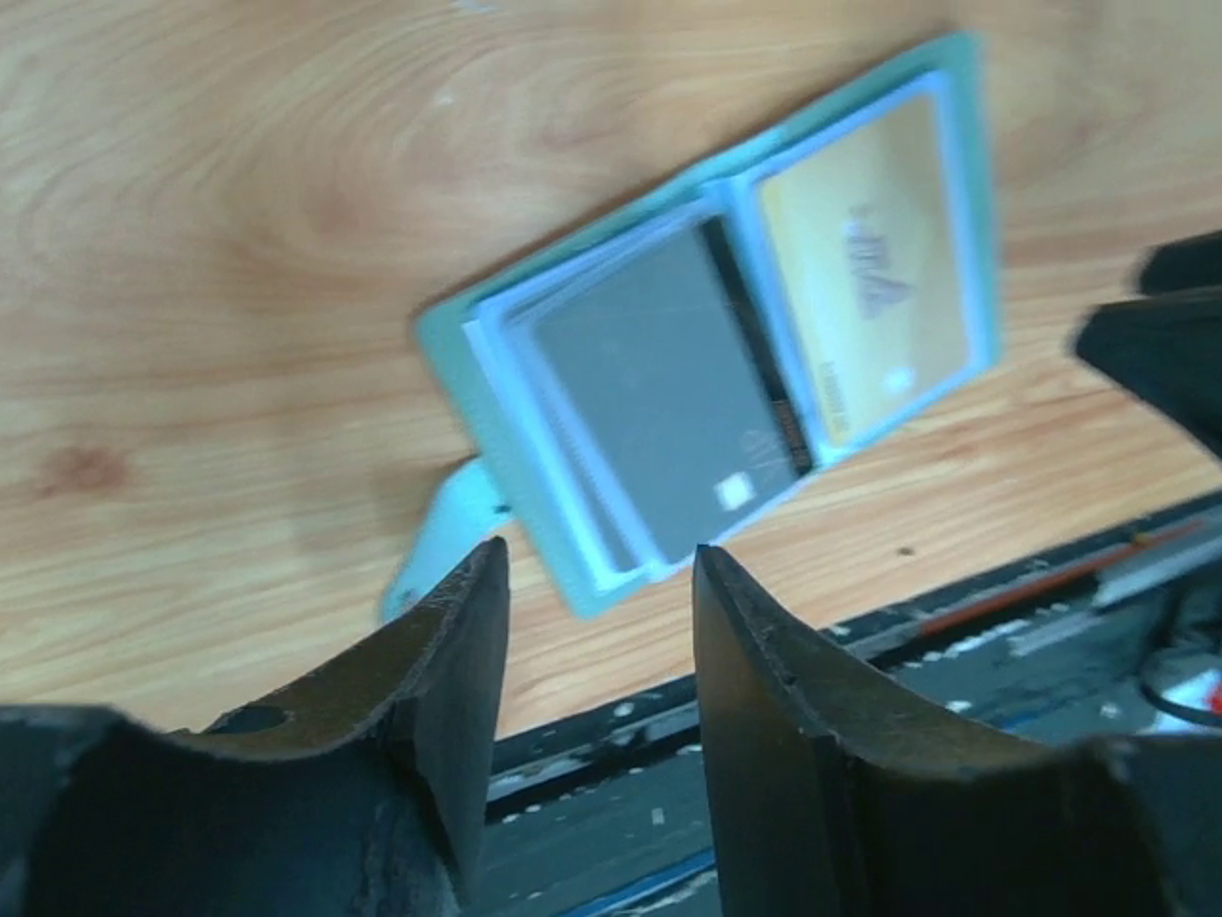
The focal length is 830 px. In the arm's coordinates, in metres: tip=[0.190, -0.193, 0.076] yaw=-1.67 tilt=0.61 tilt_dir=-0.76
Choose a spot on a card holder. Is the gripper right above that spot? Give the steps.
Card holder: at (674, 363)
Spot straight below the gripper: (499, 437)
Gap right in the picture ≈ 0.046 m
Gap up in the picture ≈ 0.015 m
Picture right, in the arm's axes = (cos(yaw), sin(yaw)) = (cos(-1.67), sin(-1.67)) = (-0.099, -0.995)
Picture up, in the arm's axes = (-sin(yaw), cos(yaw)) = (0.995, -0.099)
Move = gap right * picture right + gap up * picture up = 0.046 * (-0.099, -0.995) + 0.015 * (0.995, -0.099) = (0.010, -0.047) m
Goal = tip + move = (0.190, -0.193) + (0.010, -0.047) = (0.200, -0.240) m
Distance to move = sqrt(0.010^2 + (-0.047)^2) = 0.048 m
Lined up (within 0.02 m)? 0.048 >= 0.02, so no
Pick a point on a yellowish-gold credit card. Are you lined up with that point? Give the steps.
Yellowish-gold credit card: at (854, 201)
Spot straight below the gripper: (499, 437)
Gap right in the picture ≈ 0.096 m
Gap up in the picture ≈ 0.053 m
Picture right, in the arm's axes = (cos(yaw), sin(yaw)) = (cos(-1.67), sin(-1.67)) = (-0.099, -0.995)
Picture up, in the arm's axes = (-sin(yaw), cos(yaw)) = (0.995, -0.099)
Move = gap right * picture right + gap up * picture up = 0.096 * (-0.099, -0.995) + 0.053 * (0.995, -0.099) = (0.043, -0.101) m
Goal = tip + move = (0.190, -0.193) + (0.043, -0.101) = (0.233, -0.294) m
Distance to move = sqrt(0.043^2 + (-0.101)^2) = 0.110 m
Lined up (within 0.02 m)? 0.110 >= 0.02, so no
